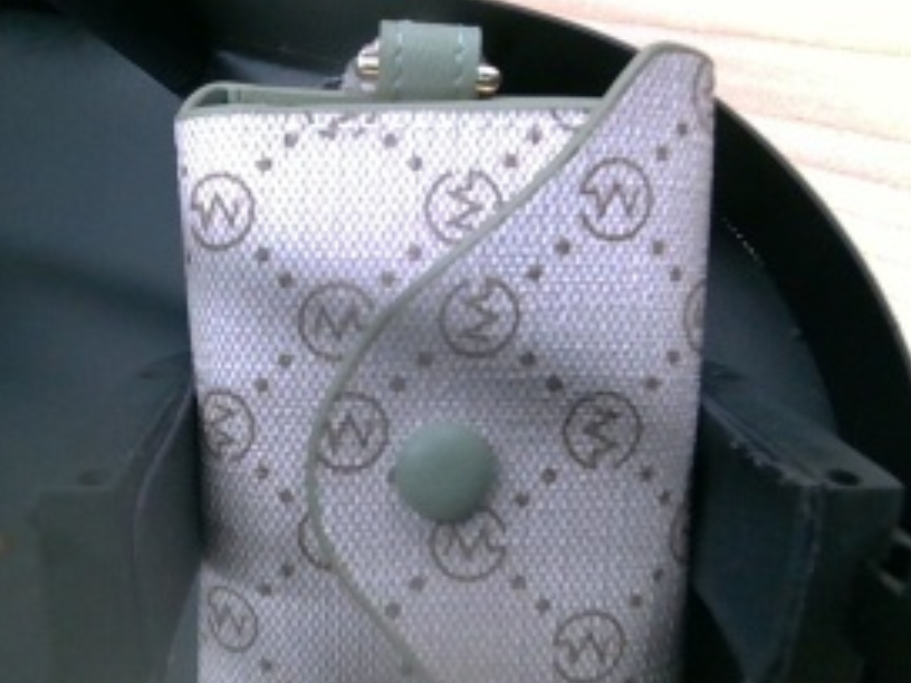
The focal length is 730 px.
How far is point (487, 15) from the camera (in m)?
0.091
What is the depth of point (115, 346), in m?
0.150
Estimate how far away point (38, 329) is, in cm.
15.8
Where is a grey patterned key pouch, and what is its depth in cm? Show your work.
Location: (447, 236)
Edges: (199, 391), (694, 391)
Apparent span = 694 - 199 = 495 px
True span: about 5.4 cm
Depth = focal length * true span / apparent span = 730 * 5.4 / 495 = 8.0 cm
